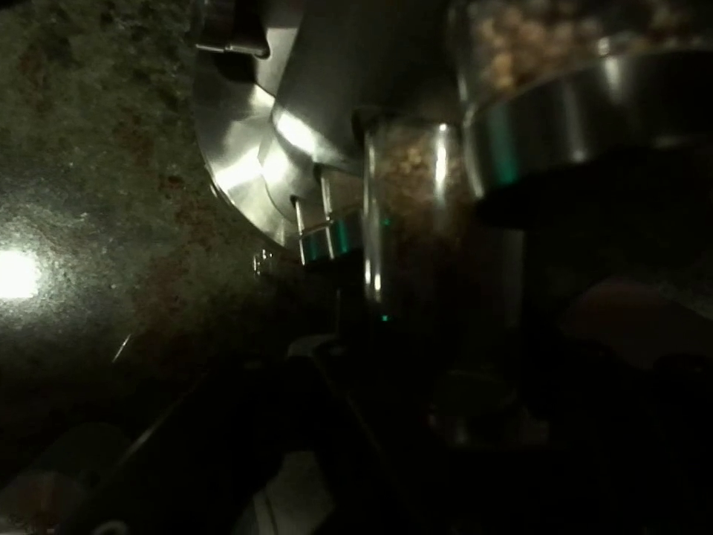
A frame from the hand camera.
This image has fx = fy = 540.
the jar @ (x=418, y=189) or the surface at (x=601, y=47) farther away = the jar @ (x=418, y=189)
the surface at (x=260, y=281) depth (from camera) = 31.3 cm
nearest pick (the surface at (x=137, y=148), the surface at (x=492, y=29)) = the surface at (x=492, y=29)
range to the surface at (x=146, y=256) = 29.7 cm
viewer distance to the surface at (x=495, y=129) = 8.7 cm
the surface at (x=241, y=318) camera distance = 30.9 cm
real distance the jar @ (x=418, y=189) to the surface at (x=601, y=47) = 6.4 cm
